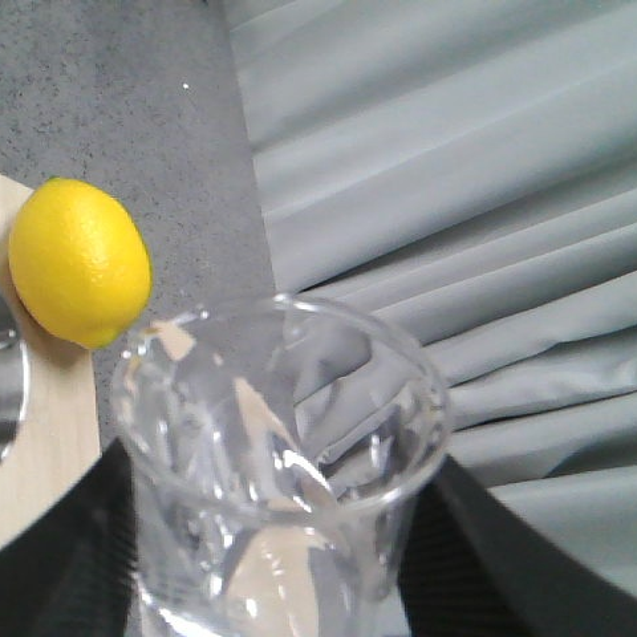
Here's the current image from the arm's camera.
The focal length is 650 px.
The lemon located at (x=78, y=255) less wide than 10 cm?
yes
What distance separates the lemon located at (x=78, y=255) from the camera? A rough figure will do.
30 cm
